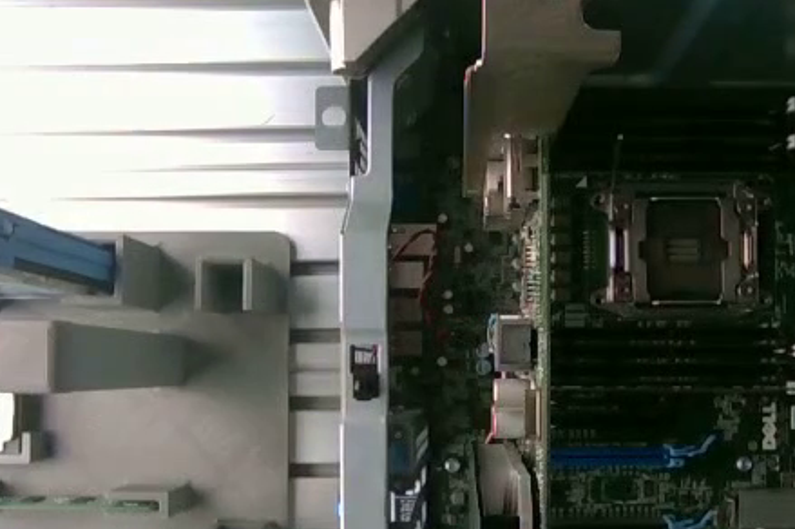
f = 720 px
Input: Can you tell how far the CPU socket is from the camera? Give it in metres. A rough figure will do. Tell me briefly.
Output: About 0.40 m.
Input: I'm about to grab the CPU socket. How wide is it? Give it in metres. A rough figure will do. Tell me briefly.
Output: The CPU socket: about 0.08 m.
